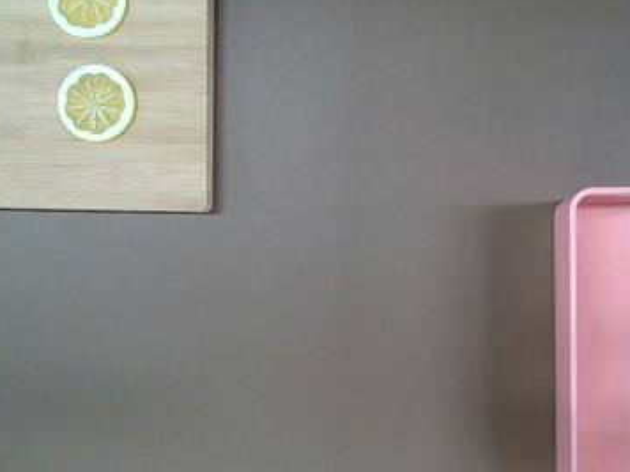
Seen from the camera, the point at <492, 193> lies at a depth of 52.7cm.
The point at <464, 357> sits 53.8cm from the camera.
In camera coordinates, the point at <202, 400> has a depth of 57.2cm.
The camera is separated from the point at <411, 418> by 54.8cm.
A string stretched from the point at <202, 400> to the point at <492, 193> would measure 28.8cm.
Measured point to point, the point at <545, 327> and the point at <411, 418> are 13.1cm apart.
